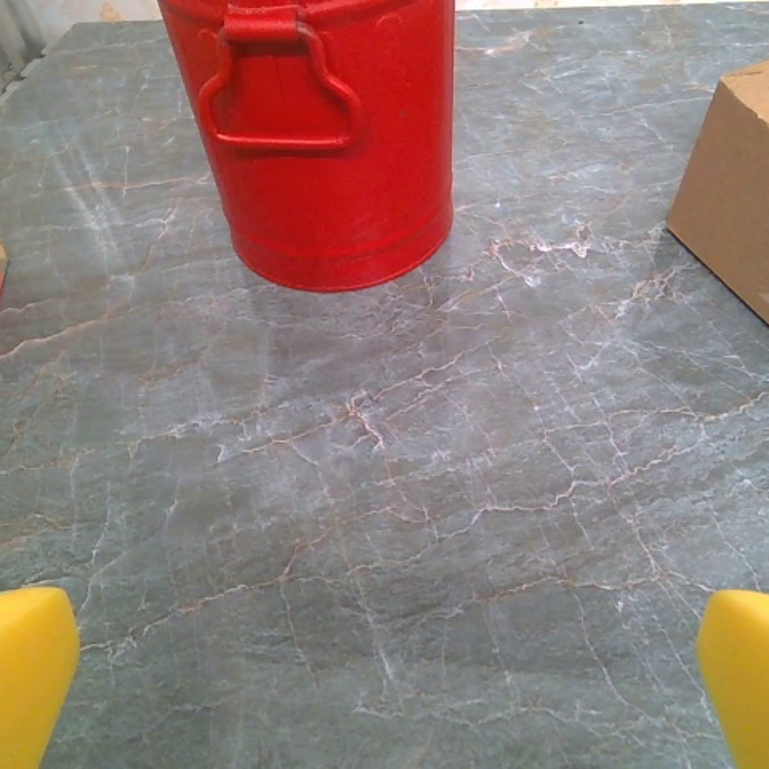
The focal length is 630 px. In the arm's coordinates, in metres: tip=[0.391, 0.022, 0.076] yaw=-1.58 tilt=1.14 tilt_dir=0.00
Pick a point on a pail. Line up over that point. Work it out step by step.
Pail: pixel (310, 136)
Spot straight below the gripper: (398, 717)
Error right in the image ≈ -0.021 m
Error up in the image ≈ 0.139 m
Image right, in the arm's axes = (cos(yaw), sin(yaw)) = (cos(-1.58), sin(-1.58)) = (-0.009, -1.000)
Image up, in the arm's axes = (-sin(yaw), cos(yaw)) = (1.000, -0.009)
Move = error right × image right + error up × image up = -0.021 × (-0.009, -1.000) + 0.139 × (1.000, -0.009) = (0.139, 0.020) m
Target = tip + move = (0.391, 0.022) + (0.139, 0.020) = (0.530, 0.042) m
Length of the move = √(0.139² + 0.020²) = 0.140 m
Lined up to begin with (within 0.02 m)? 0.140 ≥ 0.02, so no
